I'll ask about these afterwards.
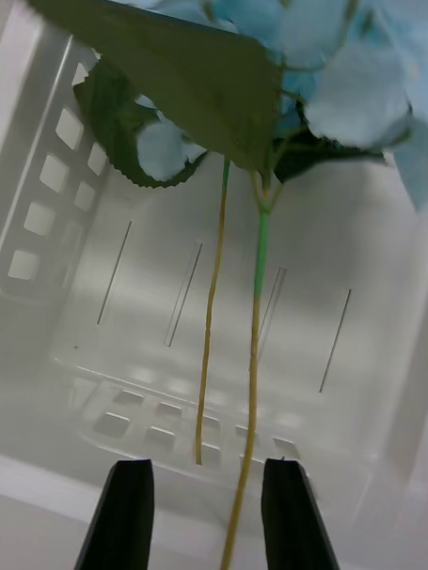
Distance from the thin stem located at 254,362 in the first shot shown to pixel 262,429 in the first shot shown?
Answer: 1.7 inches
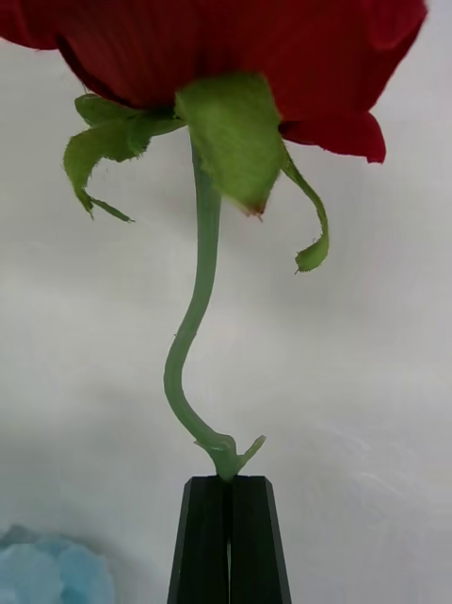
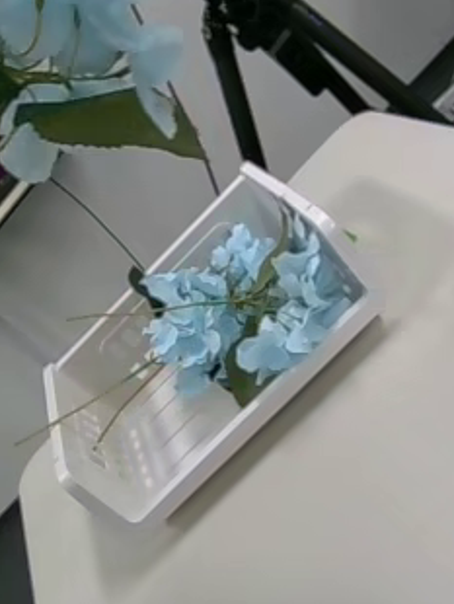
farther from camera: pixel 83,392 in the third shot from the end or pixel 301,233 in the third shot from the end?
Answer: Pixel 301,233 in the third shot from the end
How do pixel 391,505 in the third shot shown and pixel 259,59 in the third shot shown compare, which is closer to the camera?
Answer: Pixel 391,505 in the third shot shown
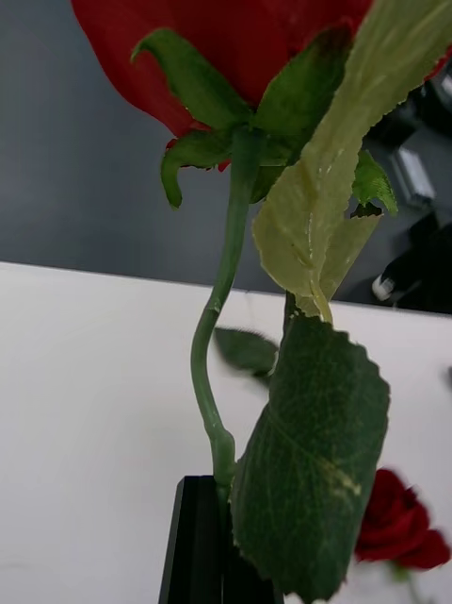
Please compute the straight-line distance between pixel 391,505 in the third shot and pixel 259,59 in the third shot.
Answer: 79.9 inches
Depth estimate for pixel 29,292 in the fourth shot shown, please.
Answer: 12.6 inches
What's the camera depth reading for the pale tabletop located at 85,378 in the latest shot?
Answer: 12.2 inches
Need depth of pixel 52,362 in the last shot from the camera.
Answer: 12.0 inches
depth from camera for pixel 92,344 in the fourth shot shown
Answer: 12.8 inches
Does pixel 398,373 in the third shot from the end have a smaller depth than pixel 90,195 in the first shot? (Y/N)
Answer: Y
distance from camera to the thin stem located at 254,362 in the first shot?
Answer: 9.8 inches
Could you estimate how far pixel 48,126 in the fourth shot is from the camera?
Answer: 54.1 inches
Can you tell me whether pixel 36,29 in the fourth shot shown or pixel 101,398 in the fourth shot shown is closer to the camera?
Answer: Pixel 101,398 in the fourth shot shown
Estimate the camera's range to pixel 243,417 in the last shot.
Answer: 14.2 inches
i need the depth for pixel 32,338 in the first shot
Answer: 8.7 inches
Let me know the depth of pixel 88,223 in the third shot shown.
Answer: 94.6 inches
